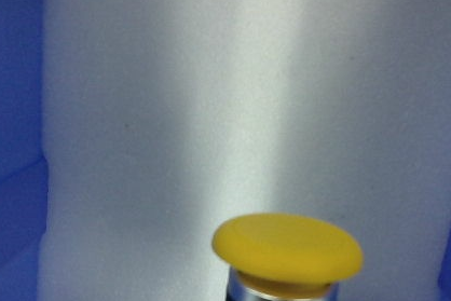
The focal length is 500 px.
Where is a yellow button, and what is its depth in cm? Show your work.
Position in the image: (285, 248)
Endpoints: (212, 241), (362, 255)
Span in the image = √((362 − 212)² + (255 − 241)²) = 151 px
Actual span ≈ 4.3 cm
Distance = focal length × actual span ÷ span in the image = 500 × 4.3 ÷ 151 = 14.2 cm
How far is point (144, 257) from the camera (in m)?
0.22
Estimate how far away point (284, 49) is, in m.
0.20
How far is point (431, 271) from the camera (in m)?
0.22
